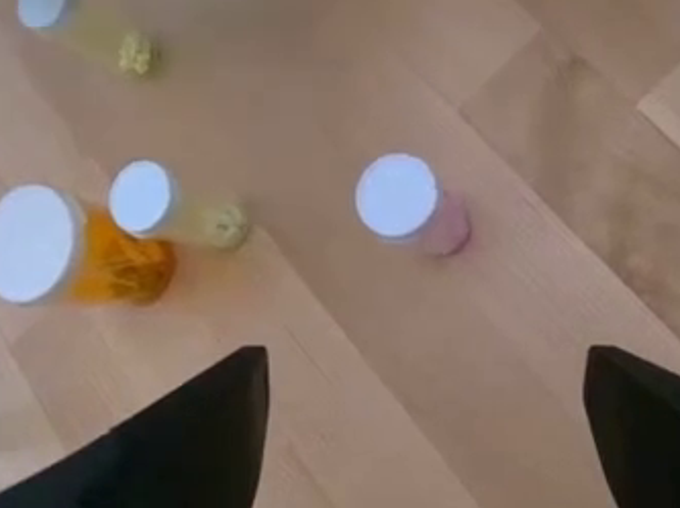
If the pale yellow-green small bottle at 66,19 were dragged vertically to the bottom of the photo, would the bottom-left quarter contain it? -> yes
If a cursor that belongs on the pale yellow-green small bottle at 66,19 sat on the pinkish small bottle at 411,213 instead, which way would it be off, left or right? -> right
